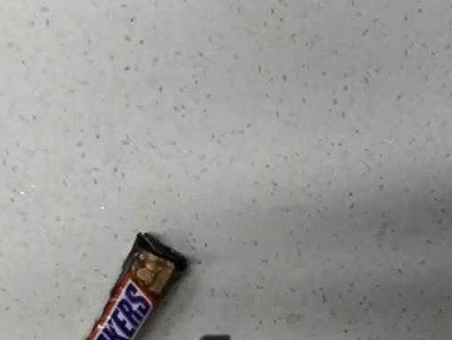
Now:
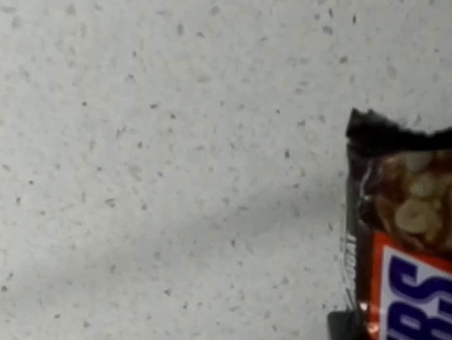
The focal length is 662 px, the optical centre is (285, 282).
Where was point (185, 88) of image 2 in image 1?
[114, 264]
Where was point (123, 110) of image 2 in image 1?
[78, 270]
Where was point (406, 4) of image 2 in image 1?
[232, 242]
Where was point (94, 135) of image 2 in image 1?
[59, 280]
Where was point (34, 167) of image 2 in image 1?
[20, 292]
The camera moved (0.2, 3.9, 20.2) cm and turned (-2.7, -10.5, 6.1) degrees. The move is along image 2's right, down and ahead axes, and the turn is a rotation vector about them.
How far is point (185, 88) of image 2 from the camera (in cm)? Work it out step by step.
Same point in image 1: (114, 264)
Lens distortion: small
Without the rotation = (114, 264) rotated by (2.7, 10.5, -6.1) degrees = (236, 245)
Disparity in y = 245 − 88 = 157 px
Pixels from centre = 245 − 282 = -37 px
Depth = (focal length × move down − pixels from centre × move ahead) ÷ disparity = (662 × 3.9 − (-37) × 20.2) ÷ 157 = (2581.8 − (-747.4)) ÷ 157 = 3329.2 ÷ 157 = 21.2 cm
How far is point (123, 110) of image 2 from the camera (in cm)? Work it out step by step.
Same point in image 1: (78, 270)
Lens distortion: small
Without the rotation = (78, 270) rotated by (2.7, 10.5, -6.1) degrees = (203, 255)
Disparity in y = 255 − 110 = 145 px
Pixels from centre = 255 − 282 = -27 px
Depth = (focal length × move down − pixels from centre × move ahead) ÷ disparity = (662 × 3.9 − (-27) × 20.2) ÷ 145 = (2581.8 − (-545.4)) ÷ 145 = 3127.2 ÷ 145 = 21.6 cm
